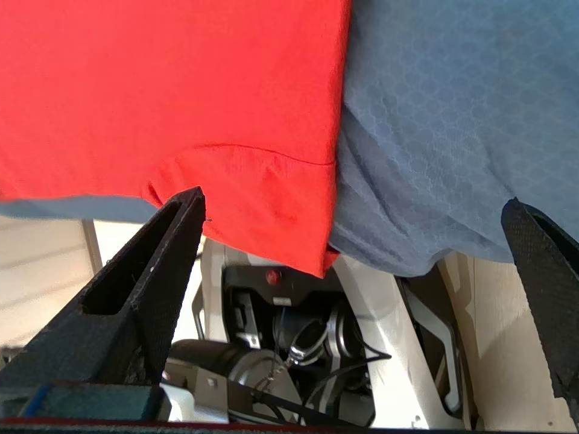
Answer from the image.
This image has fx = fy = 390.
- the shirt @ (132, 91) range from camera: 27.3 cm
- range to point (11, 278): 138.4 cm
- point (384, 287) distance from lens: 61.3 cm
